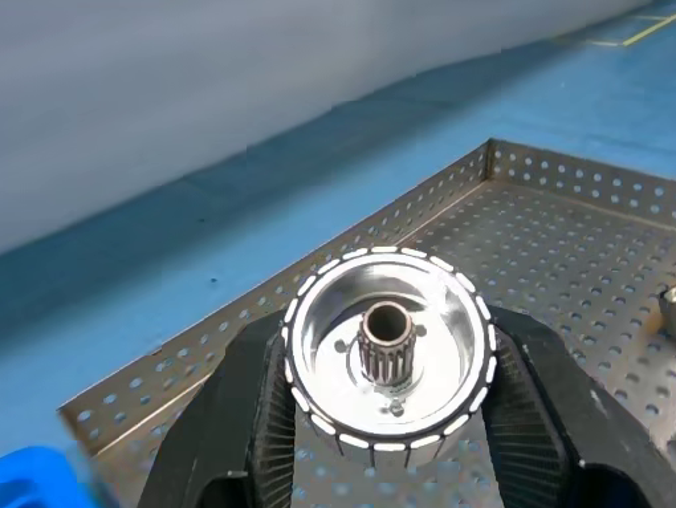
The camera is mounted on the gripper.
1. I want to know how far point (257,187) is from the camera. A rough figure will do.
That's 0.53 metres.
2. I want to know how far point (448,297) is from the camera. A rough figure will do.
That's 0.09 metres.
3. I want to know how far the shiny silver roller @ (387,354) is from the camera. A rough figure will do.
That's 0.08 metres.
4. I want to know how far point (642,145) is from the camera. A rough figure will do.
That's 0.53 metres.
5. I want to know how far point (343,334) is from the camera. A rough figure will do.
That's 0.09 metres.
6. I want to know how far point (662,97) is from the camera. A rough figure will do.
That's 0.64 metres.
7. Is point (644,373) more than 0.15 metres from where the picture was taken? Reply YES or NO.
YES
